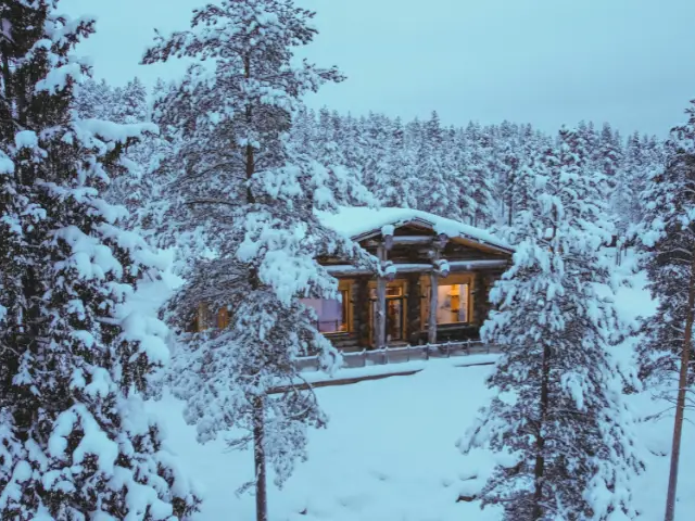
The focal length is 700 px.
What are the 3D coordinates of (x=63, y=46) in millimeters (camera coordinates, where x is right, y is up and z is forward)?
(-2882, 2196, 7337)

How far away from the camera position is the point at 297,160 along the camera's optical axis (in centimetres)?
1202

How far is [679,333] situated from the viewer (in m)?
15.7

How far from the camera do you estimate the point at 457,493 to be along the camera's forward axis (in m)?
16.5

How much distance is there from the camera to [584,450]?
448 inches

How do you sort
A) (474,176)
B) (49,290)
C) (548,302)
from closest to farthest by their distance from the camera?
1. (49,290)
2. (548,302)
3. (474,176)

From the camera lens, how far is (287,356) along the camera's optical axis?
12613 mm

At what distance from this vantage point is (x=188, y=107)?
11842 mm

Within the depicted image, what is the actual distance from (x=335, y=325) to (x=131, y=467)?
20993 mm

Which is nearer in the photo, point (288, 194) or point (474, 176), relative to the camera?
point (288, 194)

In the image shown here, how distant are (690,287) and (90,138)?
1280cm

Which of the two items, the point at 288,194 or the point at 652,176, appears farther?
the point at 652,176

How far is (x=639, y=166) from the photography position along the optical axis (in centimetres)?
6411

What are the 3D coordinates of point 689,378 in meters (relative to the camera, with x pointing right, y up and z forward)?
(7.93, -2.73, 15.62)

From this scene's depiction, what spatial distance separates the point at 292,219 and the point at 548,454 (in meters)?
5.77

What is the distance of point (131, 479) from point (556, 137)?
27.0 ft

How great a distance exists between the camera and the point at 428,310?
1119 inches

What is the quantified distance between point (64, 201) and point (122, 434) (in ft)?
8.11

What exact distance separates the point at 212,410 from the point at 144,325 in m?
4.67

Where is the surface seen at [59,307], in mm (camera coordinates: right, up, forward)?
(-2829, -468, 7095)

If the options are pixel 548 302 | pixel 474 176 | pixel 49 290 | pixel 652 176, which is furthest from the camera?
pixel 474 176

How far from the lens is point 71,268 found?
6998 mm
